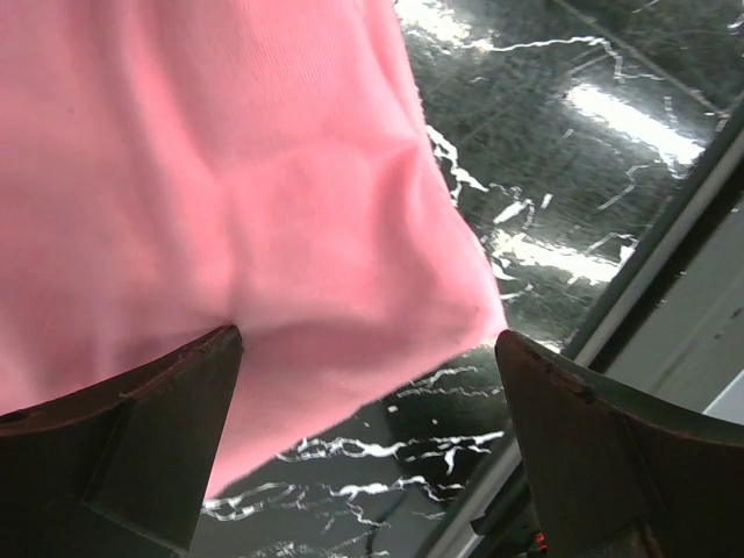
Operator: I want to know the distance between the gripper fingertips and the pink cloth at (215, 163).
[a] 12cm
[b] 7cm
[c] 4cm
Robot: [b]
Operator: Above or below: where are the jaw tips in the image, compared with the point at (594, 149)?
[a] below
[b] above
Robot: [a]
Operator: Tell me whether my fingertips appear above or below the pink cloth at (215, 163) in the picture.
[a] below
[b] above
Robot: [a]
